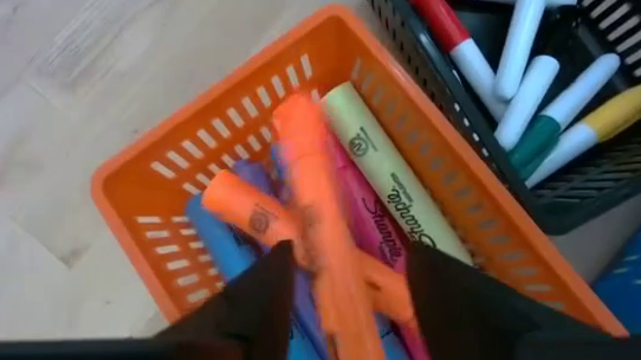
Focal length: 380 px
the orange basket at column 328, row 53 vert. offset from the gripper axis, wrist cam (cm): 5.4 up
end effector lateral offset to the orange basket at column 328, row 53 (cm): 0.4 left
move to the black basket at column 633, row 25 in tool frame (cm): 13.2 right, 6.6 up and 8.6 forward
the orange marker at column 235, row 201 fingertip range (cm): 5.8
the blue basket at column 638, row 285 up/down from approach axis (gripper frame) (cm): 2.1 down
